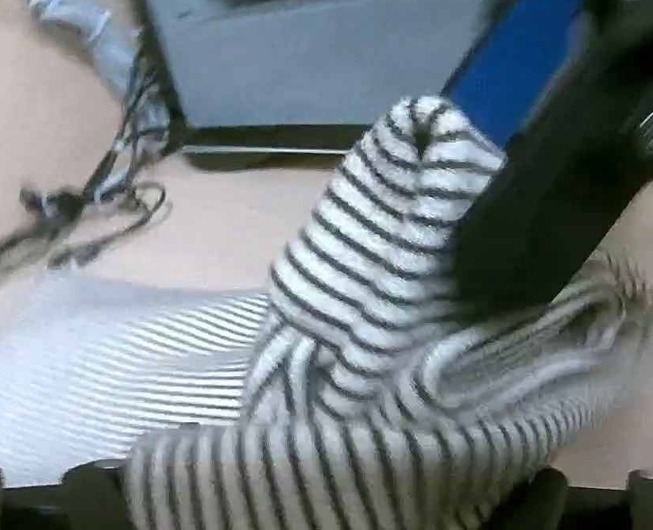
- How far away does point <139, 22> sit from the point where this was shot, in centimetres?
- Looks like 43.2 centimetres.
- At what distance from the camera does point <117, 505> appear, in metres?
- About 0.083 metres from the camera.
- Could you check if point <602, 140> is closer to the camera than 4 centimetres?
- no
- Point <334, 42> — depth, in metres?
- Its depth is about 0.355 metres.
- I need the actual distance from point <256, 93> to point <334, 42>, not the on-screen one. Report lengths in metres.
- 0.081 metres or so.
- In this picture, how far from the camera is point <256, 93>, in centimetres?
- 41.3 centimetres from the camera.
